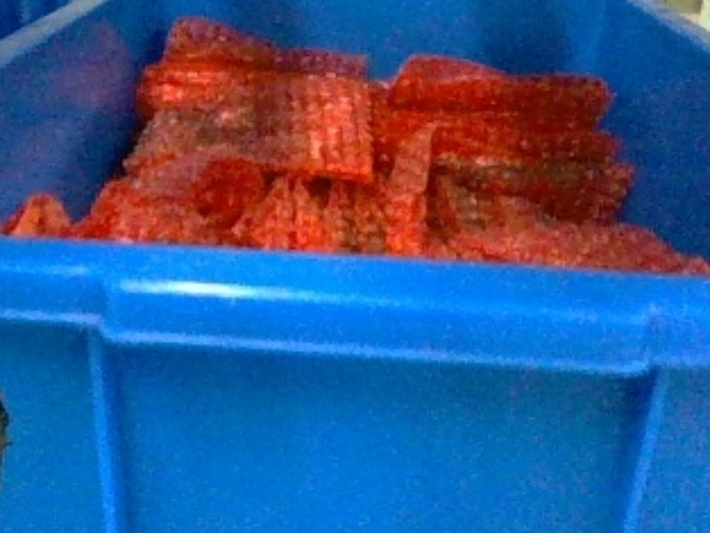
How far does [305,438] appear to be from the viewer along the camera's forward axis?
9.12 inches

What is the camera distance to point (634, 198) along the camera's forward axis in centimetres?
53.9

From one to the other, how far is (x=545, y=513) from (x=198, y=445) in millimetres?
91

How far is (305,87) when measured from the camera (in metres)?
0.571

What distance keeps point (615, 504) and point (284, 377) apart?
0.091 metres

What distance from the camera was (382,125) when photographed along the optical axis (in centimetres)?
55.5

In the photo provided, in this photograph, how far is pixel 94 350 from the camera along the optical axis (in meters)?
0.217

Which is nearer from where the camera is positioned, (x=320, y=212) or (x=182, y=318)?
(x=182, y=318)

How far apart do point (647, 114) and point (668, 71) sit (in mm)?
34

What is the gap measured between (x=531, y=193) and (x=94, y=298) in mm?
383

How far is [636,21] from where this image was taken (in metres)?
0.564

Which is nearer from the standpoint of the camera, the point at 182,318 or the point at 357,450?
the point at 182,318

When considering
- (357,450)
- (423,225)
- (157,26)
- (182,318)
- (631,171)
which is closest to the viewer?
(182,318)

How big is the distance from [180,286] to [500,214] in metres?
0.342

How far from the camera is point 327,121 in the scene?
531mm

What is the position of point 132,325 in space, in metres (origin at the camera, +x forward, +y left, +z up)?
(0.204, 0.051, -0.013)

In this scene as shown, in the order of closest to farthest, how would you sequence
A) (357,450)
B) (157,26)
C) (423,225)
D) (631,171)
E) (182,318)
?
1. (182,318)
2. (357,450)
3. (423,225)
4. (631,171)
5. (157,26)

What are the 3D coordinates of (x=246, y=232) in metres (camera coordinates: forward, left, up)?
(0.421, 0.051, 0.016)

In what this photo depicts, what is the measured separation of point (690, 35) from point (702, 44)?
0.020m

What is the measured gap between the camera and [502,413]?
0.740ft

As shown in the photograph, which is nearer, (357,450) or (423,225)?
(357,450)

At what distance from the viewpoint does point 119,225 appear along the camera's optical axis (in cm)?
36.6

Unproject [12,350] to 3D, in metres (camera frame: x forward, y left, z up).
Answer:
(0.221, 0.085, -0.021)
